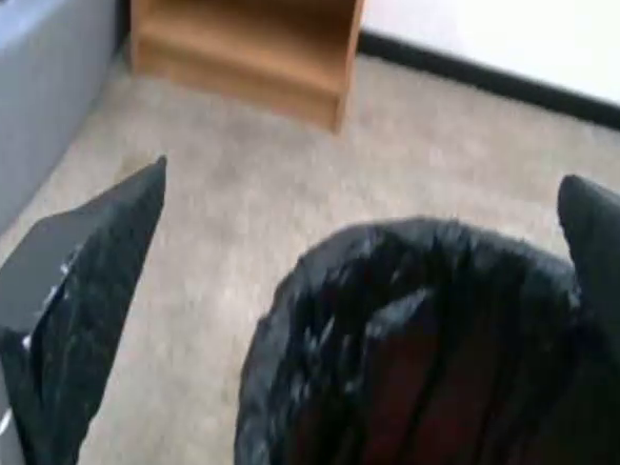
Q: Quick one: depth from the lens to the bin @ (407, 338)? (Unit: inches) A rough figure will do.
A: Roughly 14 inches
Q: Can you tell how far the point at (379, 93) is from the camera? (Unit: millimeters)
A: Roughly 1081 millimeters
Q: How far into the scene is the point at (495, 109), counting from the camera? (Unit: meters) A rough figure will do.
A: Roughly 1.14 meters
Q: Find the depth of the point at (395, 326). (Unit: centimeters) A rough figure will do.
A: Roughly 34 centimeters
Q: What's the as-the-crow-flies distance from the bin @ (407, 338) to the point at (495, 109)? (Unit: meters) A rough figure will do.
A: Roughly 0.91 meters
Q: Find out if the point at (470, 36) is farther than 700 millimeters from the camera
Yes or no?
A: Yes
